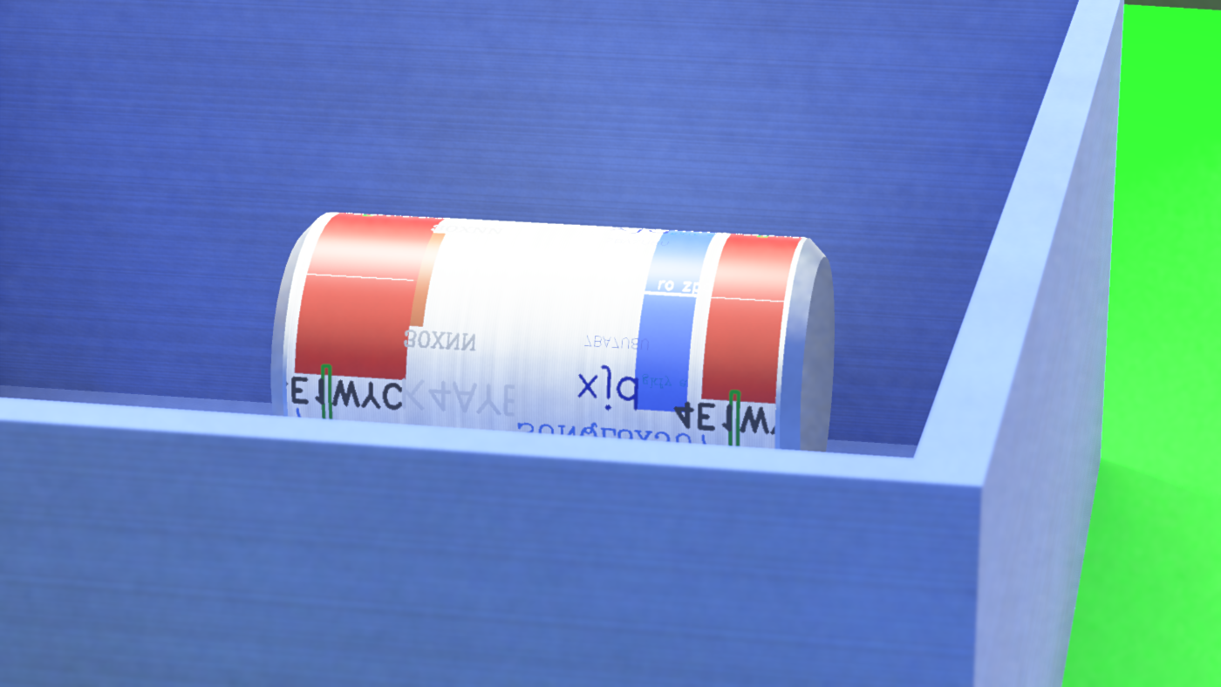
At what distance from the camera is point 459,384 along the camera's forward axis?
71.0 cm

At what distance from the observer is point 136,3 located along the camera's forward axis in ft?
2.631

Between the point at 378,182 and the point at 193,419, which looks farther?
the point at 378,182

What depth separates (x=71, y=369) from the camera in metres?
0.832

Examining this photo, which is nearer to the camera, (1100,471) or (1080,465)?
(1080,465)

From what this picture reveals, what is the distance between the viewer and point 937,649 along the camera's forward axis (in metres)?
0.389

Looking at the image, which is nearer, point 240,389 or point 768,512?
point 768,512

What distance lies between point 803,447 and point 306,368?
11.4 centimetres

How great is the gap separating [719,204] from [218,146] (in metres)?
0.130

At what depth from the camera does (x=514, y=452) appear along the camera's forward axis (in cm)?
39.5

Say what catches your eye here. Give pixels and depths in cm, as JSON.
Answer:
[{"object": "can", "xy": [557, 330], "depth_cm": 70.6}]

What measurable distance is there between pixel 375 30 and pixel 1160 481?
0.736 ft

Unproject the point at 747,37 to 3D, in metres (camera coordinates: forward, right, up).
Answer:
(0.773, 0.034, 0.075)

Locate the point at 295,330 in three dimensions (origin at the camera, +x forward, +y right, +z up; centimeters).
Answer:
(71.7, -7.1, 0.3)

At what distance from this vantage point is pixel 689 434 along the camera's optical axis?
0.702 metres

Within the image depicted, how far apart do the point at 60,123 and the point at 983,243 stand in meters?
0.239

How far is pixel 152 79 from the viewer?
0.807 meters

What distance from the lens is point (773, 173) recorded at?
2.562ft
